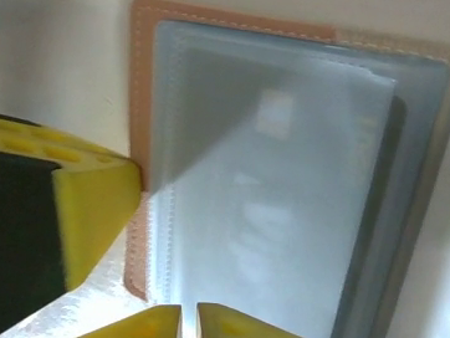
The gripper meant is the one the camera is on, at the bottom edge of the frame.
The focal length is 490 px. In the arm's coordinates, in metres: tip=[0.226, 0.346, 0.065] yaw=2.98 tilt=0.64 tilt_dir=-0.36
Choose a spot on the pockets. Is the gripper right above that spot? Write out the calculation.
Pockets: at (285, 191)
Spot straight below the gripper: (277, 248)
Gap right in the image ≈ 0.002 m
Gap up in the image ≈ 0.015 m
Image right, in the arm's axes = (cos(yaw), sin(yaw)) = (cos(2.98), sin(2.98)) = (-0.987, 0.161)
Image up, in the arm's axes = (-sin(yaw), cos(yaw)) = (-0.161, -0.987)
Move = gap right × image right + gap up × image up = 0.002 × (-0.987, 0.161) + 0.015 × (-0.161, -0.987) = (-0.004, -0.014) m
Target = tip + move = (0.226, 0.346) + (-0.004, -0.014) = (0.222, 0.332) m
Length of the move = √((-0.004)² + (-0.014)²) = 0.015 m
Lined up (within 0.02 m)? 0.015 < 0.02, so yes
